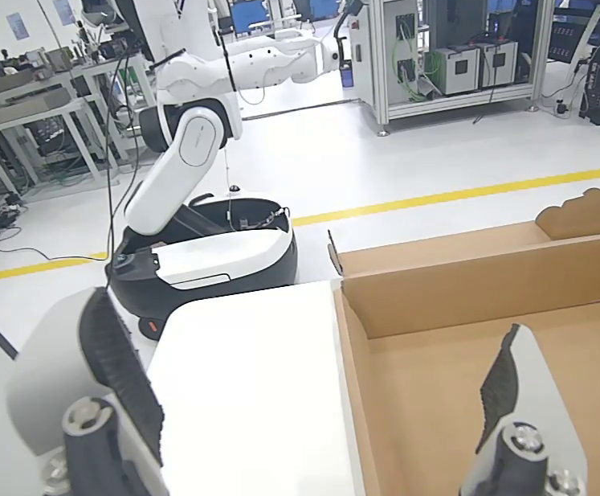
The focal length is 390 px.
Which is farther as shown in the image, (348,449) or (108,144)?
(108,144)

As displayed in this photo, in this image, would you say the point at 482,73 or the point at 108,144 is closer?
the point at 482,73

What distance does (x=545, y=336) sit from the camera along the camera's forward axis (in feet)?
1.09

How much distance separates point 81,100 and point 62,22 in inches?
80.44

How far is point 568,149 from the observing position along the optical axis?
2311mm

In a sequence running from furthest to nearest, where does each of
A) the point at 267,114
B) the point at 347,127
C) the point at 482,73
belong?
the point at 267,114, the point at 347,127, the point at 482,73

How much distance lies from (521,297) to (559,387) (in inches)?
3.84

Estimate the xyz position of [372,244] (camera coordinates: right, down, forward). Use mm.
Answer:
(345, -13, 1856)

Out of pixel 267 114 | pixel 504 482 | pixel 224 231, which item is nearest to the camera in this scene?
pixel 504 482

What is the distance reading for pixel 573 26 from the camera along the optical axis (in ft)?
9.00

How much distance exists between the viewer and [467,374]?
12.31 inches

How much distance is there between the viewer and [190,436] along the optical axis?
0.32 m

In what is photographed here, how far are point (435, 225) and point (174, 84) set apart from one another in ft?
4.32

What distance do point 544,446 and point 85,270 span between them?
242.1cm

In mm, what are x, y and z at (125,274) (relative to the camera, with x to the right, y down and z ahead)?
(-609, 92, 1346)

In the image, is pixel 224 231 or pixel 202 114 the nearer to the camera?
pixel 202 114

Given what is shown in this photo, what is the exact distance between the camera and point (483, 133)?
271.5cm

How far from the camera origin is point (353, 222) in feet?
6.74

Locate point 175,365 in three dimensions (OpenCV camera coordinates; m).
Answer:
(-0.130, 0.121, 0.388)

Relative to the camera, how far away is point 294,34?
1124mm

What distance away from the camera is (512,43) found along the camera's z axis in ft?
9.40

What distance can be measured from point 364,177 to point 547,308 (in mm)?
2183

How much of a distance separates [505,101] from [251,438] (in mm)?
3607
